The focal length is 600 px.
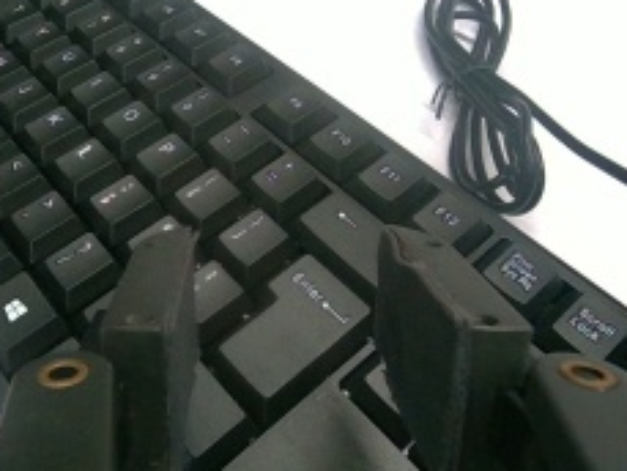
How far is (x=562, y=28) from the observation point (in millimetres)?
253

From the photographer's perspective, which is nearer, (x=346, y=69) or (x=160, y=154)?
(x=160, y=154)

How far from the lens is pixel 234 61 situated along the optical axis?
0.622 ft

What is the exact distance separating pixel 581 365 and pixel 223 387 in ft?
0.263

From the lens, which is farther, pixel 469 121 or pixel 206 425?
pixel 469 121

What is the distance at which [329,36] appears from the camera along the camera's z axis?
23.9 cm

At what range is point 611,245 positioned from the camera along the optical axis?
0.614ft

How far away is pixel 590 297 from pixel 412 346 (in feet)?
0.252

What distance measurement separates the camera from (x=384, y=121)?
21.2 cm

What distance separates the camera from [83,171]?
0.160 m

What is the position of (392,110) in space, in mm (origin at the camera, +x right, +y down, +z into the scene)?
(27, -44, 216)

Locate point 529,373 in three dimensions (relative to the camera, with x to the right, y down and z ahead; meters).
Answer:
(0.026, 0.017, 0.075)

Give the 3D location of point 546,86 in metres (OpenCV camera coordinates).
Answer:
(0.084, -0.054, 0.230)

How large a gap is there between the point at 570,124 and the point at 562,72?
29 millimetres

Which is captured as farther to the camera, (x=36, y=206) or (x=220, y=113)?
(x=220, y=113)

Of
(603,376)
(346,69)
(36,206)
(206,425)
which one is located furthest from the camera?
(346,69)

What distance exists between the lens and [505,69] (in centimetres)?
23.5

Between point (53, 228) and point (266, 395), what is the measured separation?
72mm

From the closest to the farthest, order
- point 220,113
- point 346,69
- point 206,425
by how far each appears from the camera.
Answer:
1. point 206,425
2. point 220,113
3. point 346,69

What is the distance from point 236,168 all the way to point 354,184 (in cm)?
3.2

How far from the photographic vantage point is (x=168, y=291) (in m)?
0.080

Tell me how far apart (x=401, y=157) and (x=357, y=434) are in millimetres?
77

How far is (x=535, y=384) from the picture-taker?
0.073m
